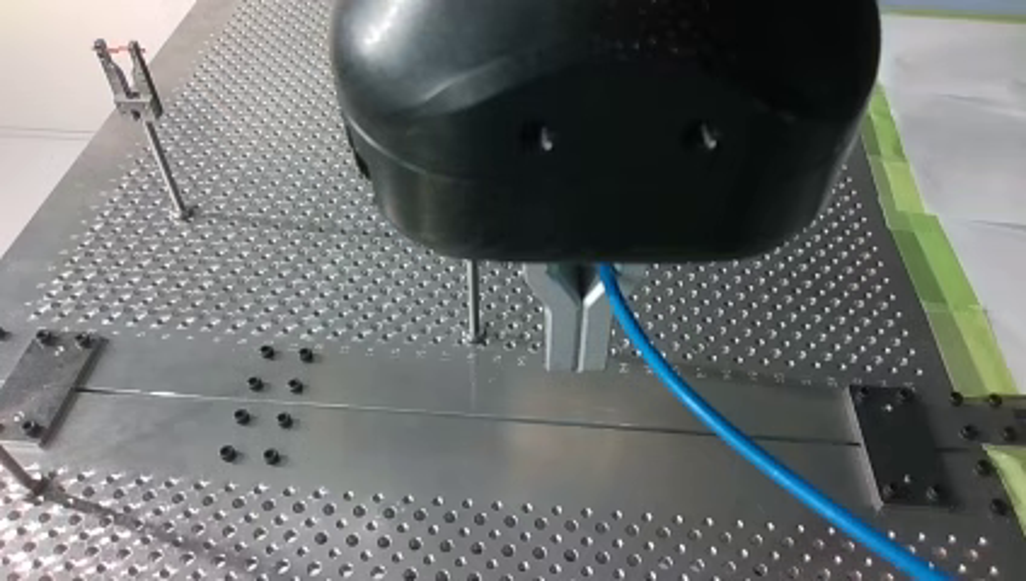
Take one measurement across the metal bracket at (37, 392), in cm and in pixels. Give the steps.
Physical size ≈ 9.0 cm
Opposite edges: (11, 439), (69, 336)
Size in the image = √((69 - 11)² + (439 - 336)²) = 118 px
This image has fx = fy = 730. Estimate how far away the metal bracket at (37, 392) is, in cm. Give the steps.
Distance from the camera = focal length × physical size / size in the image = 730 × 9.0 / 118 = 55.7 cm
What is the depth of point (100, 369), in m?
0.559
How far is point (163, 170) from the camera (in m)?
0.637
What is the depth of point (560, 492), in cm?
50.0
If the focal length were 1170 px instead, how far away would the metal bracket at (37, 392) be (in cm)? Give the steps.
Distance from the camera = focal length × physical size / size in the image = 1170 × 9.0 / 118 = 89.2 cm
